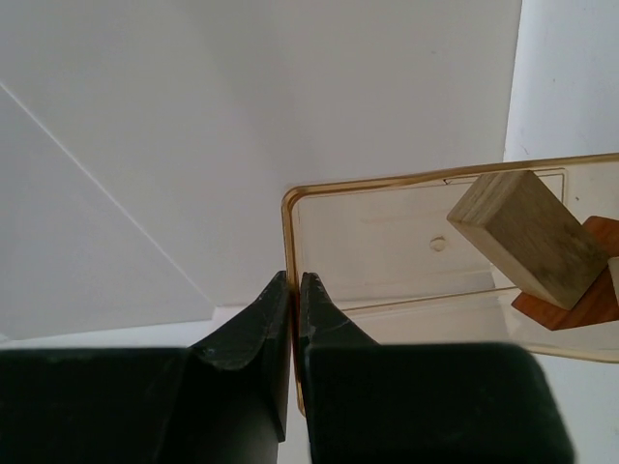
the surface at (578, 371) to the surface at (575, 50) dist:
8.6in.
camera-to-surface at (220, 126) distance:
17.4in.
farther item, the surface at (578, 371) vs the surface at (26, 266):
The surface at (26, 266).
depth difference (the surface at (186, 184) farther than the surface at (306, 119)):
3.5in.
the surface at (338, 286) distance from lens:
8.4in.
